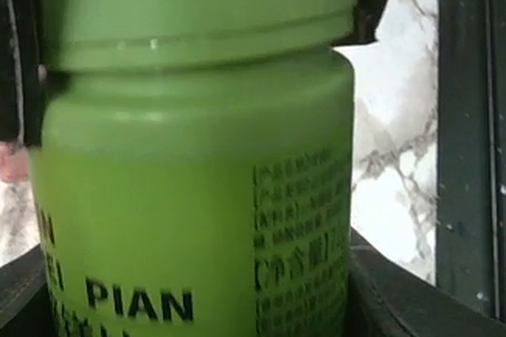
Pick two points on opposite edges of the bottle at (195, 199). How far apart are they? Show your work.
Physical size ≈ 4.3 cm
Edge pixels: (36, 202), (348, 198)
Apparent size = √((348 − 36)² + (202 − 198)²) = 312 px
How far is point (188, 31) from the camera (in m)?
0.07
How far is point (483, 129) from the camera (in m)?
0.38
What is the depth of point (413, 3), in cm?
42.1
